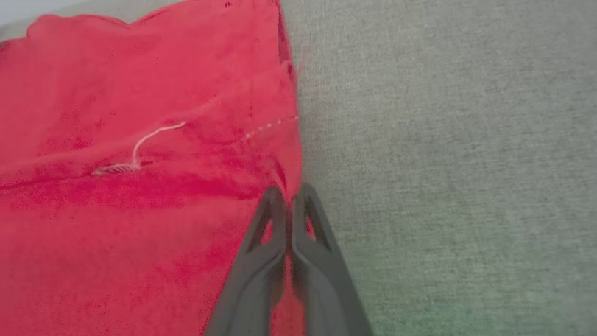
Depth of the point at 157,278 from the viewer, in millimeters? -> The camera is 149 millimeters from the point at 157,278.
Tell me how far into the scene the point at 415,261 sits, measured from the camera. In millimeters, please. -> Its depth is about 145 millimeters.
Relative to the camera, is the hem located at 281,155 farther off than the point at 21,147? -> no
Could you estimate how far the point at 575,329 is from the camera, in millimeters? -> Looks like 123 millimeters.
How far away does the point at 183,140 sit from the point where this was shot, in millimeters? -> The camera is 170 millimeters from the point at 183,140.
